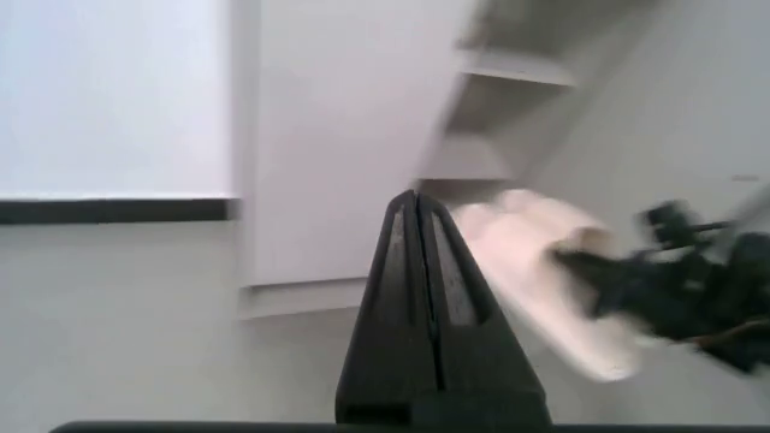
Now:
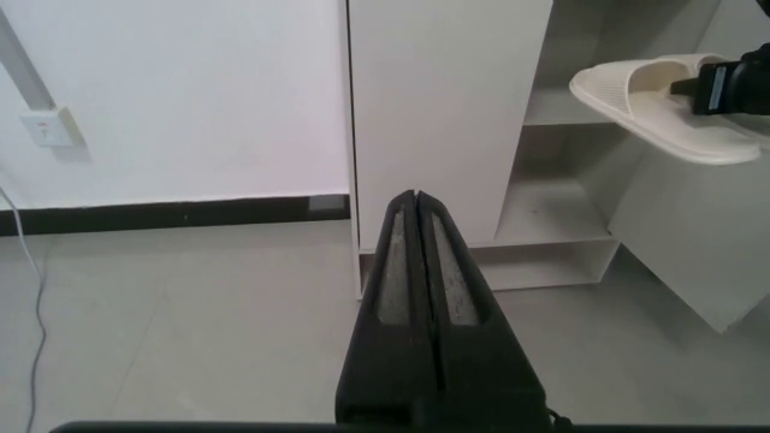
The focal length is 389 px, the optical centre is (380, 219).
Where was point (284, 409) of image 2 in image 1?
out of view
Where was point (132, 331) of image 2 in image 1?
out of view
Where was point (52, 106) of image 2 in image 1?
out of view
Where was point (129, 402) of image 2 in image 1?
out of view
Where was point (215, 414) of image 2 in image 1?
out of view
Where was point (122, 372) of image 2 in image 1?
out of view
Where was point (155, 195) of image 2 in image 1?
out of view
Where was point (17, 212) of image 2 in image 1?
out of view
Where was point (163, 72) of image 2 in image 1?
out of view
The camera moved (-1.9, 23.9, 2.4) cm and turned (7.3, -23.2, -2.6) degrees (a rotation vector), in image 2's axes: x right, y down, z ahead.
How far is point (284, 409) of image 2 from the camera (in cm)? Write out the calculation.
Same point in image 1: out of view, so can't triangulate
Estimated depth ≈ 53.0 cm
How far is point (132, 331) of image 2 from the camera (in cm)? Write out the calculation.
Same point in image 1: out of view, so can't triangulate
Estimated depth ≈ 61.2 cm
